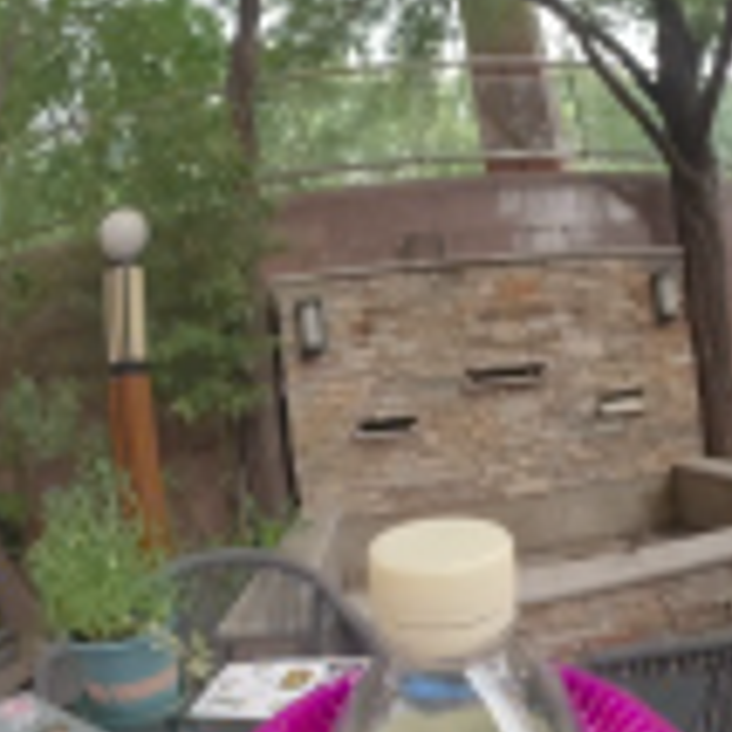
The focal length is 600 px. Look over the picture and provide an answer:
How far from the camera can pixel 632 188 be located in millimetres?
3266

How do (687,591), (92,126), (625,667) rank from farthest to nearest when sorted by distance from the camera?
1. (92,126)
2. (687,591)
3. (625,667)

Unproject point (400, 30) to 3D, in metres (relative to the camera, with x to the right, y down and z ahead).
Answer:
(0.130, -2.058, 3.234)

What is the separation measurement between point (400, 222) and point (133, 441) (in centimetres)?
188.0

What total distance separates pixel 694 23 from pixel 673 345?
7.134 ft

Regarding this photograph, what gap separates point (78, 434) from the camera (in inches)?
117.38

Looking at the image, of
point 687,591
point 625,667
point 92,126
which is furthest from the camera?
point 92,126

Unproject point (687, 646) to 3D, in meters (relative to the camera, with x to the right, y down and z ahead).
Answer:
(0.360, 0.316, 0.555)

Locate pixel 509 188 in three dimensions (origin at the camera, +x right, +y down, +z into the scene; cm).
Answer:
(80.7, -106.1, 333.6)

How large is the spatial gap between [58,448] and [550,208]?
310.2 centimetres

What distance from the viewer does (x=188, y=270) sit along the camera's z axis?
3157mm

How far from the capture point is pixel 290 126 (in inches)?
134.06

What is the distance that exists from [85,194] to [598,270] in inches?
118.09

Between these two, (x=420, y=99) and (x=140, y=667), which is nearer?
(x=140, y=667)

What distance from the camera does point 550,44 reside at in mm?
3268

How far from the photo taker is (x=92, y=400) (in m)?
2.991

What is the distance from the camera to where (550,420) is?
10.553 ft

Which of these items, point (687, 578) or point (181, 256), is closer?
point (687, 578)

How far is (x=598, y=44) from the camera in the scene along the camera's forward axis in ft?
10.127

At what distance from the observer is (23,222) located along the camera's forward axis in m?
3.088

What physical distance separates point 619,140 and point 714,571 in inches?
109.58

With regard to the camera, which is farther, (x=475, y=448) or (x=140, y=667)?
(x=475, y=448)

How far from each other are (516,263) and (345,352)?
3.569 ft
